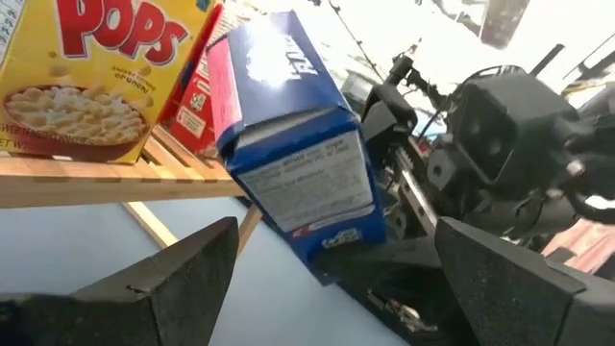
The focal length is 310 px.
Say whether the blue box at <289, 140> is less than 3cm from the pincer tips. Format: JSON
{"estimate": false}
How far must I push the gripper forward so the fingertips line up with the yellow box at <94, 53> (centimetres)? Format: JSON
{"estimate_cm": 5.7}
Side offset from my fingertips to the yellow box at <94, 53> (centimetres)? Format: JSON Count right as positive.
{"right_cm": -11.1}
